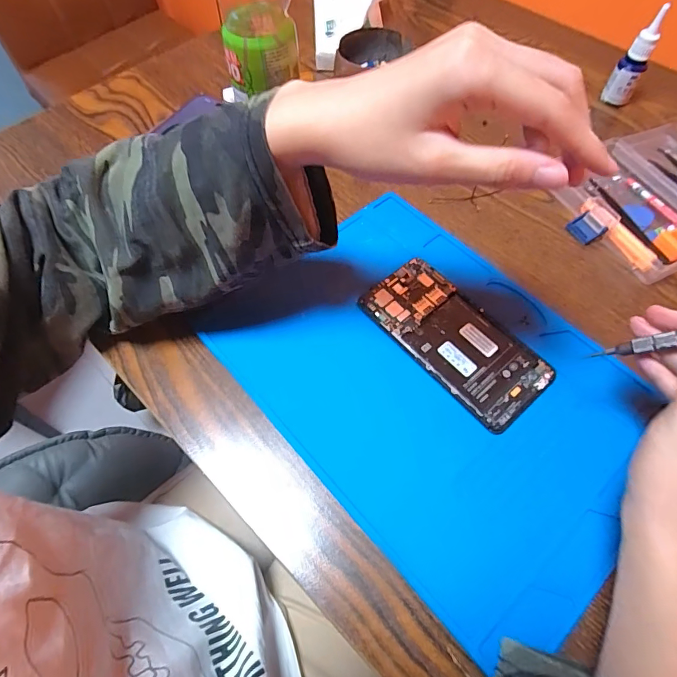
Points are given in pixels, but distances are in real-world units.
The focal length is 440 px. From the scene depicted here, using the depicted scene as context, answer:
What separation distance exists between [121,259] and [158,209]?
0.153ft

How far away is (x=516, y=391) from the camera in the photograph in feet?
1.067

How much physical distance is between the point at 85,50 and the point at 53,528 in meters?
1.266

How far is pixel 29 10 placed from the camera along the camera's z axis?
3.472ft

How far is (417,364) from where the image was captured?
0.335 meters

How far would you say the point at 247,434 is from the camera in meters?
0.314

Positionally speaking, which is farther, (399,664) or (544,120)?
(399,664)

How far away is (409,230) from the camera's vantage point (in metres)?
0.407

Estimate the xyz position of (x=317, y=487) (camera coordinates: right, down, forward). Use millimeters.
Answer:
(-14, 100, 296)

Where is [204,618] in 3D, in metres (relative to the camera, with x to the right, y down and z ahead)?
(-0.128, 0.266, 0.421)

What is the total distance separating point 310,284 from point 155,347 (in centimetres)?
13.8

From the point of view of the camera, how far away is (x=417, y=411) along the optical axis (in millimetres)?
325

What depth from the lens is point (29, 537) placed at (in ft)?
0.933

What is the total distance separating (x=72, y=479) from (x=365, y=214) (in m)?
0.454

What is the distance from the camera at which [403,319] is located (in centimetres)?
35.2

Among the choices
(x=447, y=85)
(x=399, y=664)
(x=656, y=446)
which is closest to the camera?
(x=447, y=85)

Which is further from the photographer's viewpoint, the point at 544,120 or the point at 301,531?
the point at 301,531

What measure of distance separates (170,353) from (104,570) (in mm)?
178

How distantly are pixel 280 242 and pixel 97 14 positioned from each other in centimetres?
127.1

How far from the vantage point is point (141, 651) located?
0.347 metres

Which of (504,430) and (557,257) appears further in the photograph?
(557,257)

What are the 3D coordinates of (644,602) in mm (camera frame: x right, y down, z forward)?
(137, 118, 197)

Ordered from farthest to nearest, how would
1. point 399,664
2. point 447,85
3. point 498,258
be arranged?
point 498,258 > point 399,664 > point 447,85
